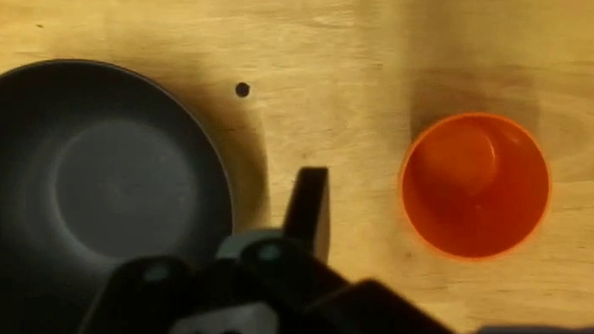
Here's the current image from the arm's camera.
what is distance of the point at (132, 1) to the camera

Looks like 0.403 m.

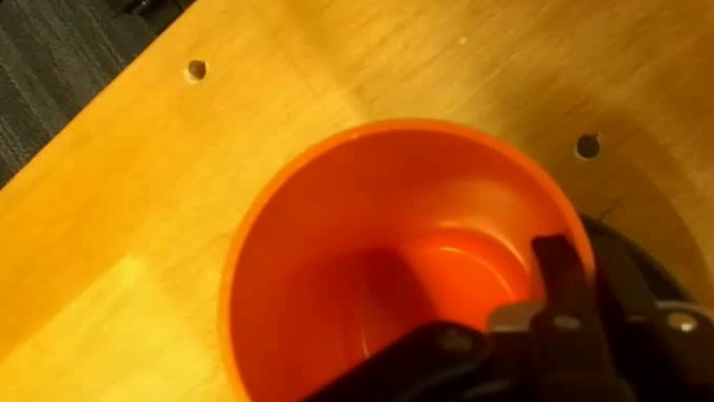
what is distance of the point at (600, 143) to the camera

Looks like 0.292 m.

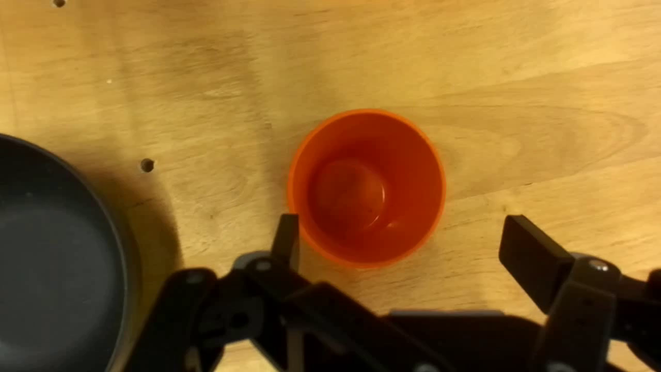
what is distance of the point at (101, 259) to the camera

Looks like 0.253 m.

